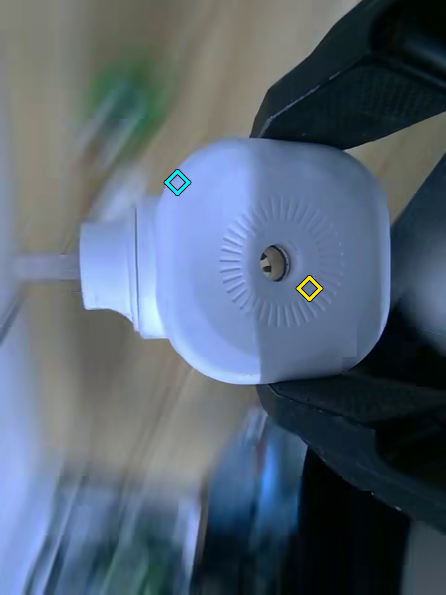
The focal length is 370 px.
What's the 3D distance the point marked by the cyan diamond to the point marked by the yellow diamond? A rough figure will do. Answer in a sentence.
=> It's about 38 millimetres.
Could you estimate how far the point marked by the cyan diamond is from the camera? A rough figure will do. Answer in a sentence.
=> I'd estimate 79 millimetres.
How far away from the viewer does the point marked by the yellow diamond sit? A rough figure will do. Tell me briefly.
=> Estimated at 84 millimetres.
